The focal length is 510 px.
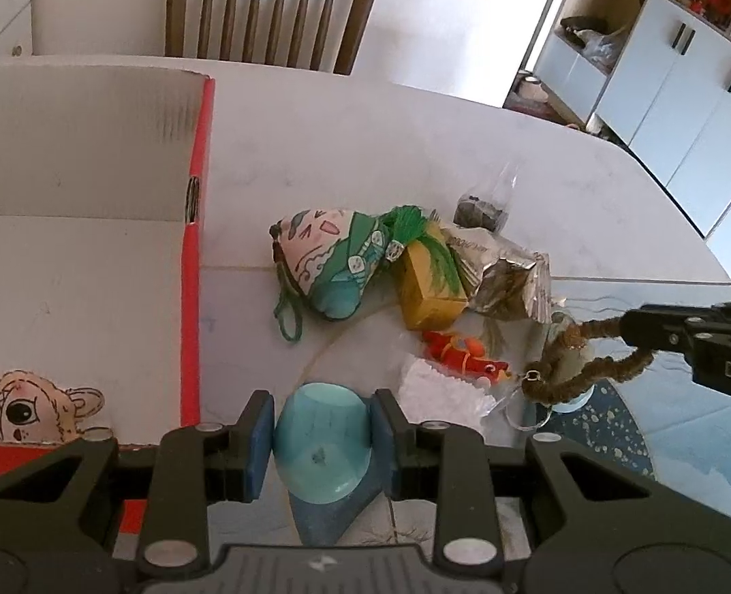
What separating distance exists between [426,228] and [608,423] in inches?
7.07

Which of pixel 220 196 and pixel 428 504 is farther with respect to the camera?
pixel 220 196

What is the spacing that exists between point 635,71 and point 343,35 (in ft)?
6.04

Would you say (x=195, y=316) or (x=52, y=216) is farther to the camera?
(x=52, y=216)

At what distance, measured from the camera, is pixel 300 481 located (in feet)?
0.45

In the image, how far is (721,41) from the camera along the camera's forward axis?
5.220ft

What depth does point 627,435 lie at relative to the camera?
30.3 cm

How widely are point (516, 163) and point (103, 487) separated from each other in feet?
1.64

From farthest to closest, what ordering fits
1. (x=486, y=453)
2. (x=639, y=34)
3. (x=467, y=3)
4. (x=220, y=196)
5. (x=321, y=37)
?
1. (x=639, y=34)
2. (x=467, y=3)
3. (x=321, y=37)
4. (x=220, y=196)
5. (x=486, y=453)

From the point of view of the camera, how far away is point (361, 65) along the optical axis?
1193 millimetres

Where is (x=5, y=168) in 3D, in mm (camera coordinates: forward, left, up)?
(249, 220, 78)

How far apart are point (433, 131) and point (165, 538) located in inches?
19.04

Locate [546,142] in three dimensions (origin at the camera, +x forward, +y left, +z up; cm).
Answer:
(56.2, -21.8, 18.1)

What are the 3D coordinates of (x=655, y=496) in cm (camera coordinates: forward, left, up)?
(6.8, -4.7, -3.2)

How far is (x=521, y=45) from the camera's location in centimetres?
124.6

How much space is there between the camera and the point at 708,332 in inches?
6.36

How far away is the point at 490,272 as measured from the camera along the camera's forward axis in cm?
30.9

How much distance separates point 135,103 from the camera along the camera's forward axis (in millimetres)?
244

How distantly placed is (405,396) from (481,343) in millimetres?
75

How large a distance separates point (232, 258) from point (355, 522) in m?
0.17

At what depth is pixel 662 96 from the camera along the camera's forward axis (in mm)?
1973

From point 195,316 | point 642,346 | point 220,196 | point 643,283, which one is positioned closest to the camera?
point 195,316

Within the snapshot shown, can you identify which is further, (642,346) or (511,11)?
(511,11)
